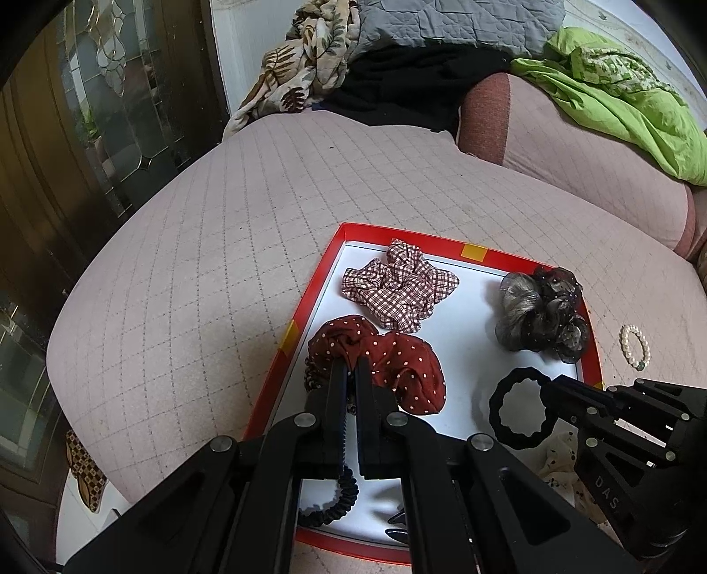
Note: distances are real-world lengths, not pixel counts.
From point (417,380) to point (339,258) it is 173 millimeters.
From the viewpoint of this photo, point (218,240) is 303 millimeters away.
The range from the camera to point (133,396) is 180 millimeters.
Relative to the camera, point (417,380) sits at a depth of 118 millimeters.
Seen from the camera, point (235,336) lies at a depth of 219 millimeters.
In this image, the depth of point (528,193) is roughly 385 millimeters.
